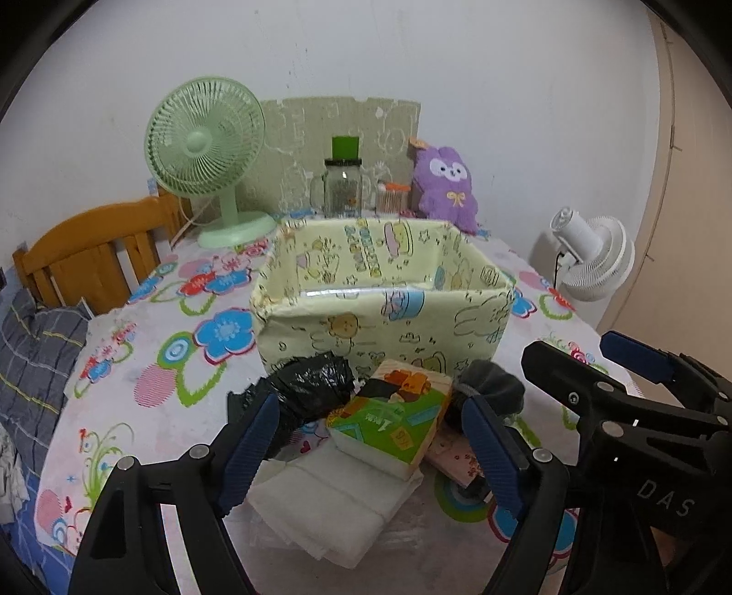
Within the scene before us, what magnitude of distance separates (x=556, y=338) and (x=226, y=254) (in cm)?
53.5

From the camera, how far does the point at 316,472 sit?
14.0 centimetres

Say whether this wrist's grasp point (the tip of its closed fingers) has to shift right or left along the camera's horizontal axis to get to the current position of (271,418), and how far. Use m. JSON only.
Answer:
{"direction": "left", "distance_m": 0.038}

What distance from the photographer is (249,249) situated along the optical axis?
0.464 meters

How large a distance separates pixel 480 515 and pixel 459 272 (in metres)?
0.227

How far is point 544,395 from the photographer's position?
9.24 inches

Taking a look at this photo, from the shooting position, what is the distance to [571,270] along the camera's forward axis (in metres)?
0.663

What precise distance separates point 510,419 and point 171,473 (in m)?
0.224

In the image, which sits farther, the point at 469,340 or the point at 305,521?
the point at 469,340

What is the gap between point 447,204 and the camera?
0.533 meters

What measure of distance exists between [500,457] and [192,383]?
26.4 centimetres

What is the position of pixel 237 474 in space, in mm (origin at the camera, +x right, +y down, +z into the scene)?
(-40, 47, 69)

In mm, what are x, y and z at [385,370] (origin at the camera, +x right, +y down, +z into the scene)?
(12, 35, 191)

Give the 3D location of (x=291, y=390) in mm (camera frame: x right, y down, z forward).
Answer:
(-53, 49, 186)

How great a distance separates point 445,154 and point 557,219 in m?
0.375

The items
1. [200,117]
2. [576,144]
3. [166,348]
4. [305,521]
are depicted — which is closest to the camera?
[305,521]

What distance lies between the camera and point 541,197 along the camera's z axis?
68.7 cm

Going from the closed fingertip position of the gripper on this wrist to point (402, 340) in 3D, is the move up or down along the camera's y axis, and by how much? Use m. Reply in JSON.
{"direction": "up", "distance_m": 0.020}

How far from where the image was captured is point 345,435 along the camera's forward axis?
15.1 centimetres

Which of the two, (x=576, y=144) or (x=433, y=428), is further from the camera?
(x=576, y=144)

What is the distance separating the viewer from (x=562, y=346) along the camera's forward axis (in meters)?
0.290

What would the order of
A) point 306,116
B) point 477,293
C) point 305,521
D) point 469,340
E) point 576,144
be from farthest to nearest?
point 576,144 → point 306,116 → point 469,340 → point 477,293 → point 305,521

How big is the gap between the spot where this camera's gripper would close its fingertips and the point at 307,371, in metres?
0.074

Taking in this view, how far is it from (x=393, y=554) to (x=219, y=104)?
549 mm

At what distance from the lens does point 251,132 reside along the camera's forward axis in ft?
1.129

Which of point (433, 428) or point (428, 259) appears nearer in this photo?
point (433, 428)

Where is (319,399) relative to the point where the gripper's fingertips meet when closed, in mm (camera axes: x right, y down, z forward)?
(-34, 20, 58)
